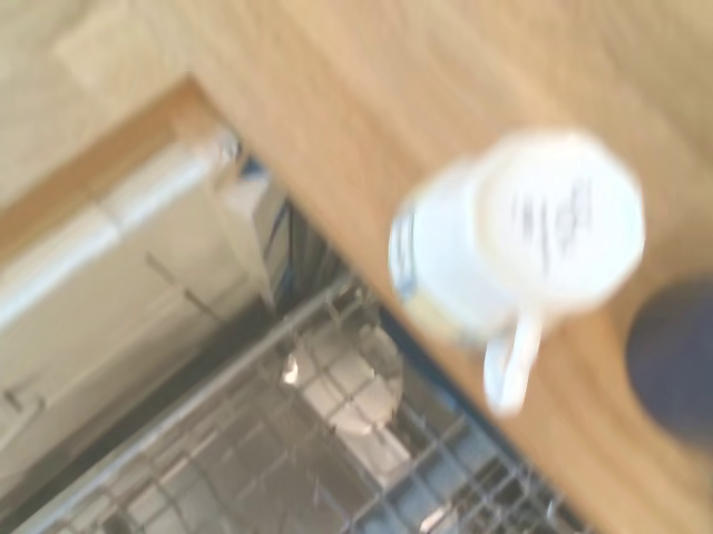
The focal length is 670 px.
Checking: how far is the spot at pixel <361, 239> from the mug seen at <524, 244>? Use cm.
That's roughly 8.9 centimetres.
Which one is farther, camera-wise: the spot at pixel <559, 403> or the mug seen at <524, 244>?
It would be the spot at pixel <559, 403>.
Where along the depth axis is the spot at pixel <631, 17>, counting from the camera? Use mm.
The camera is 314 millimetres from the spot at pixel <631, 17>.
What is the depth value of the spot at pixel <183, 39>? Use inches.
11.0 inches.
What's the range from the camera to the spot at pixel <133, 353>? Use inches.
I'd estimate 23.6 inches.
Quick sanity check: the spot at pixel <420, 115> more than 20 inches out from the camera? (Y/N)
N
